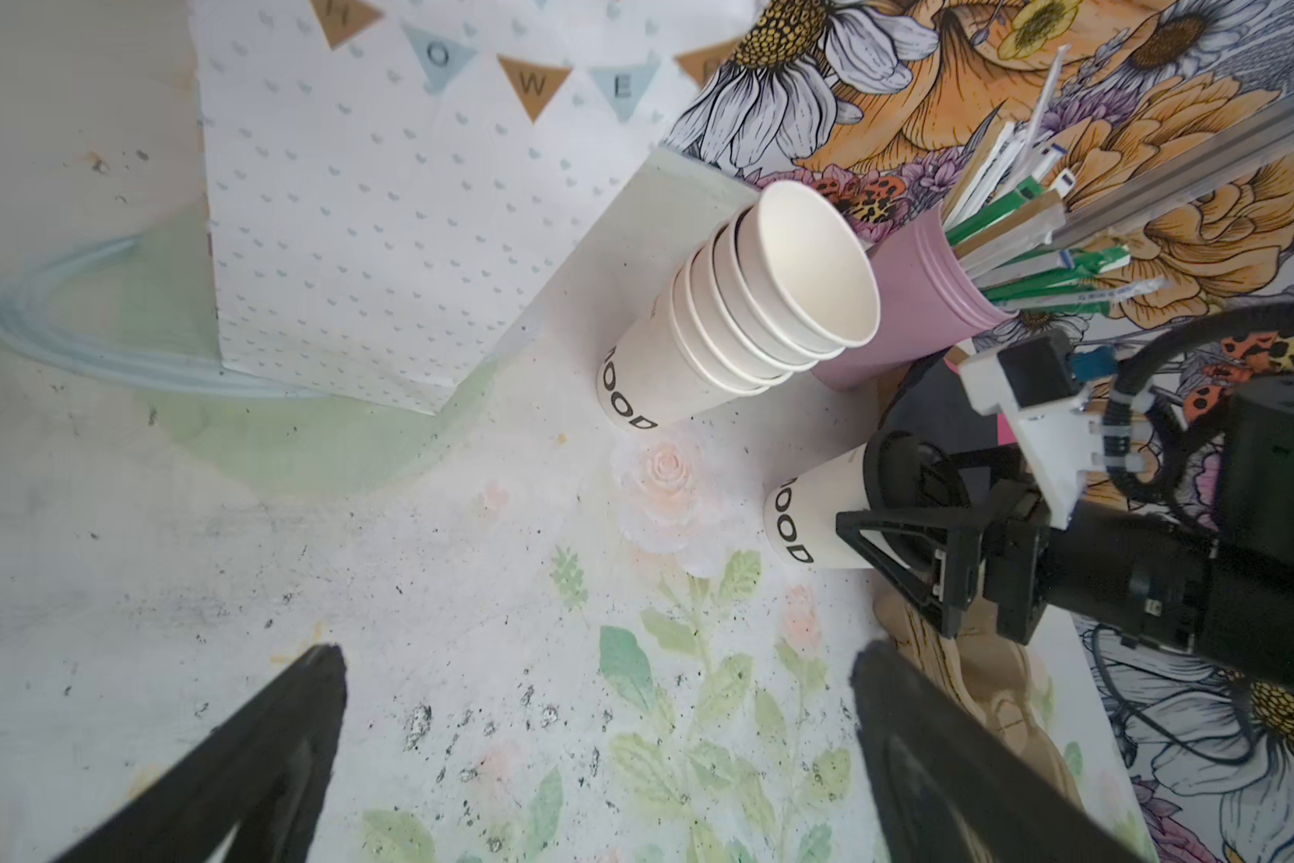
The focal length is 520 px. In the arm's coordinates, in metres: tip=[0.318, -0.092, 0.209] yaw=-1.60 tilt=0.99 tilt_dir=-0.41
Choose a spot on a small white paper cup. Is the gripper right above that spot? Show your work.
Small white paper cup: at (804, 504)
Spot straight below the gripper: (399, 649)
Gap right in the picture ~ 0.264 m
Gap up in the picture ~ 0.086 m
Picture right, in the arm's axes = (cos(yaw), sin(yaw)) = (cos(-1.60), sin(-1.60)) = (-0.029, -1.000)
Picture up, in the arm's axes = (-sin(yaw), cos(yaw)) = (1.000, -0.029)
Move = gap right * picture right + gap up * picture up = 0.264 * (-0.029, -1.000) + 0.086 * (1.000, -0.029) = (0.078, -0.266) m
Goal = tip + move = (0.318, -0.092) + (0.078, -0.266) = (0.396, -0.358) m
Length of the move = sqrt(0.078**2 + (-0.266)**2) = 0.277 m
Lined up (within 0.02 m)? 0.277 >= 0.02, so no
